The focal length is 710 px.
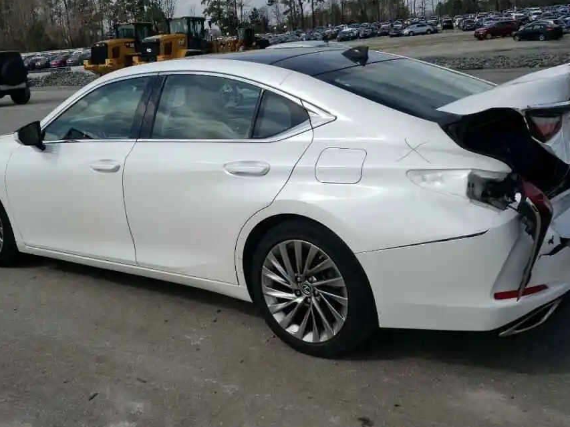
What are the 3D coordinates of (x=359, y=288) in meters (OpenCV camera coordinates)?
(0.37, 0.38, 3.59)

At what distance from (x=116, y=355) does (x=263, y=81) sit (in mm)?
1813

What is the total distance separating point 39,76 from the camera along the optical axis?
43954 mm

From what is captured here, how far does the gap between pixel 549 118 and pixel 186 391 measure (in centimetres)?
225

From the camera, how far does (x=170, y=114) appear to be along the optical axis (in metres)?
4.43

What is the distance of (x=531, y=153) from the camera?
3730 mm

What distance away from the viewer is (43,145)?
5.03m

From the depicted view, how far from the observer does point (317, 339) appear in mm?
3857

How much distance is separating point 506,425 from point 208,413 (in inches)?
54.0

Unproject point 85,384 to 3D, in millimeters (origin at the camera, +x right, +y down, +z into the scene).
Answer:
(-1072, 922, 3792)

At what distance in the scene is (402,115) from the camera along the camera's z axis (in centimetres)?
364

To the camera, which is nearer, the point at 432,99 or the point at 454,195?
the point at 454,195

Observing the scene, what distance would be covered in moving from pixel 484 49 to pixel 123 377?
136 feet

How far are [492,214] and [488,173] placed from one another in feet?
0.66

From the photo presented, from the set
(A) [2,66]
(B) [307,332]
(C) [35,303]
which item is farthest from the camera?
(A) [2,66]

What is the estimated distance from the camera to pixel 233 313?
4.64 metres

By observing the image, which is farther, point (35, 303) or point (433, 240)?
point (35, 303)

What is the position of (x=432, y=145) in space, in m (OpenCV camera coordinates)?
(0.71, -0.33, 3.45)

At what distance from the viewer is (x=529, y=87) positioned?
11.5ft

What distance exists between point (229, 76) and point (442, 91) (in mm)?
1265

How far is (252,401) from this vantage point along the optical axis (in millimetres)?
3536

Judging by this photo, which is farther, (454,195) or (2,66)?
(2,66)

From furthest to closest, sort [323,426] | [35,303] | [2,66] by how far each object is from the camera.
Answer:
[2,66]
[35,303]
[323,426]
